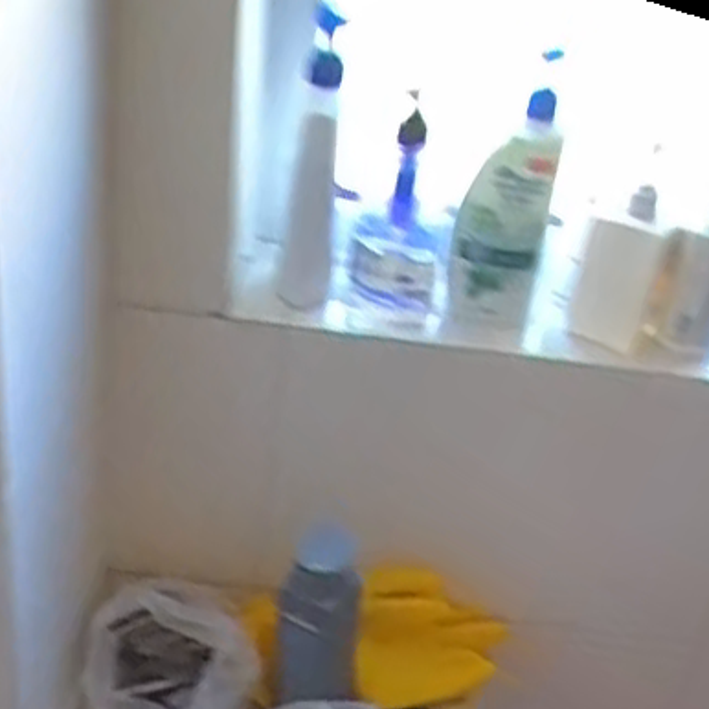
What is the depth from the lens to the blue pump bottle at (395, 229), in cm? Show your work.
Edges: (412, 90), (392, 328)
True span across the line of sight ~ 21.6 cm
Span in pixels = sqrt((412 - 392)**2 + (328 - 90)**2) = 239 px
Focal length ~ 1110 px
Depth = focal length * true span / span in pixels = 1110 * 21.6 / 239 = 100.3 cm
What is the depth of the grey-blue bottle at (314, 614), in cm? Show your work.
Edges: (321, 524), (318, 700)
True span across the line of sight ~ 15.7 cm
Span in pixels = sqrt((321 - 318)**2 + (700 - 524)**2) = 176 px
Depth = focal length * true span / span in pixels = 1110 * 15.7 / 176 = 99.0 cm
